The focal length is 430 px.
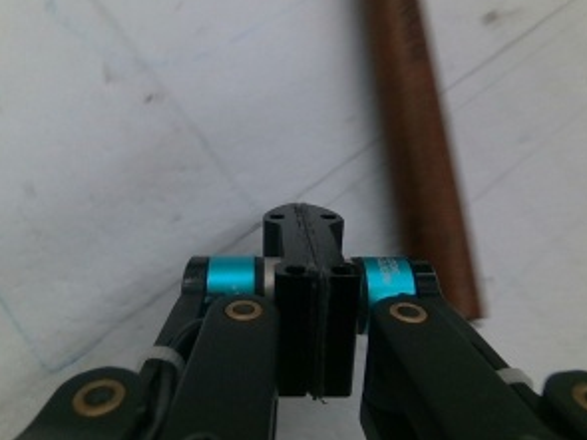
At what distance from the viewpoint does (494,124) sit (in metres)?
0.137

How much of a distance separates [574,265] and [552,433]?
94 millimetres

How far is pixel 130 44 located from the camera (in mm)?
121

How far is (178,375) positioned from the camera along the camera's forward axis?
0.203ft

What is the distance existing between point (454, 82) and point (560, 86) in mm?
36

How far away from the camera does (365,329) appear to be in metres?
0.080

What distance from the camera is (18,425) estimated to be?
0.090 m

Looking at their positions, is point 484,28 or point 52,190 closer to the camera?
point 52,190

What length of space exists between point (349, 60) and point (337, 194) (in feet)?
0.144

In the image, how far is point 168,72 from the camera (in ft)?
0.397

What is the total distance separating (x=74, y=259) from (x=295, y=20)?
9.5 centimetres

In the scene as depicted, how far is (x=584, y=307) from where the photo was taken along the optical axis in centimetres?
12.5

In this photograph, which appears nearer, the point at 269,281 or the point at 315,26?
the point at 269,281

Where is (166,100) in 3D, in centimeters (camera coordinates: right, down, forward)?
(-3.6, -3.3, 11.8)

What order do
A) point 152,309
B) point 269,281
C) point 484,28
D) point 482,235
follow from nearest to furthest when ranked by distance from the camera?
1. point 269,281
2. point 152,309
3. point 482,235
4. point 484,28

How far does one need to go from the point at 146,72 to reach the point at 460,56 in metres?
0.098

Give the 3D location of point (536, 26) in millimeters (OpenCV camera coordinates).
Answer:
(81, -65, 152)

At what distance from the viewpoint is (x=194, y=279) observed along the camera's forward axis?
0.078 meters

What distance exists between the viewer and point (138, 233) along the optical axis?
0.107 m

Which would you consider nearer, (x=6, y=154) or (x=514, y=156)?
(x=6, y=154)

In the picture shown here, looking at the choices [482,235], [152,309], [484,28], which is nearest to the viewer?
[152,309]

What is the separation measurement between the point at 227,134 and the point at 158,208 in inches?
1.11

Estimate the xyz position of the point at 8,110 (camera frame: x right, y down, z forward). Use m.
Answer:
(-0.076, -0.029, 0.109)
